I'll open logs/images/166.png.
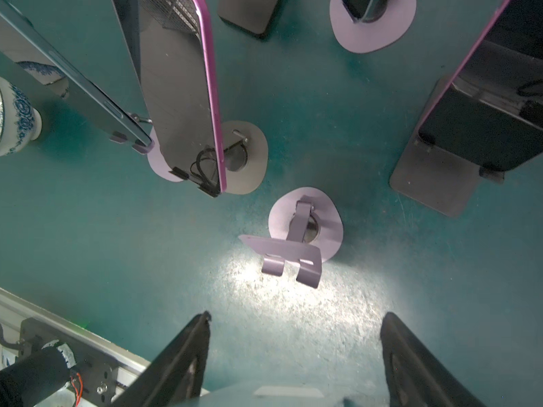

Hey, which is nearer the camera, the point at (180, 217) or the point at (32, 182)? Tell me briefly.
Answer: It's the point at (180, 217).
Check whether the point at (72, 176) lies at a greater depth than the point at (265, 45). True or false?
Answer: True.
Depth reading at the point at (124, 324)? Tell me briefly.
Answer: The point at (124, 324) sits about 36.6 cm away.
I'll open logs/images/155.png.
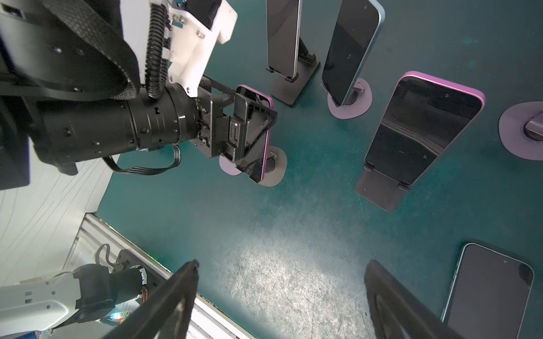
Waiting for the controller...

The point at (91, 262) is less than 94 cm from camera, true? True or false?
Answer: True.
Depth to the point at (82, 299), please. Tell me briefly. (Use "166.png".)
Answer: It's about 39.5 cm away.
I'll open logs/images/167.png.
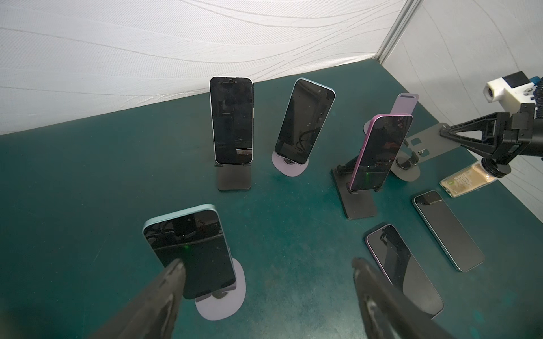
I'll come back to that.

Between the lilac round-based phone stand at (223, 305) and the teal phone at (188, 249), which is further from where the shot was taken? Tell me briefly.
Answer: The lilac round-based phone stand is more distant.
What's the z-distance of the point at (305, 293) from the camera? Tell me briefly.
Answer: It's roughly 32.6 cm from the lens.
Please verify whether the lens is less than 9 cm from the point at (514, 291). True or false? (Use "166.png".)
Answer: False.
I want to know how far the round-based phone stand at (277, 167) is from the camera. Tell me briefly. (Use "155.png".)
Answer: 40.5 cm from the camera.
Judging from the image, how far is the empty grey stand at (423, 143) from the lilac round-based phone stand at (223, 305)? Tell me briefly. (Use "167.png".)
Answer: Roughly 47.7 cm in a straight line.
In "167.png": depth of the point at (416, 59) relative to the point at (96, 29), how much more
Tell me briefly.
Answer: Roughly 28.0 cm.
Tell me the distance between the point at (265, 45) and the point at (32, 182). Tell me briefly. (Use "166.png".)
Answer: Somewhere around 43.8 cm.
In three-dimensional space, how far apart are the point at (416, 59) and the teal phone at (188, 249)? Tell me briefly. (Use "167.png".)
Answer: I get 82.0 cm.
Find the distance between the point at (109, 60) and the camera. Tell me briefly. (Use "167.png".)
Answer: About 39.5 cm from the camera.
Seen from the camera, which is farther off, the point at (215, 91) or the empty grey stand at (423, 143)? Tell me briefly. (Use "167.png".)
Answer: That's the empty grey stand at (423, 143).
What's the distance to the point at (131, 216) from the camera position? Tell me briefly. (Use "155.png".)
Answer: Around 53.2 cm.
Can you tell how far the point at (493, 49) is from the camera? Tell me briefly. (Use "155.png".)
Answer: 31.4 cm from the camera.
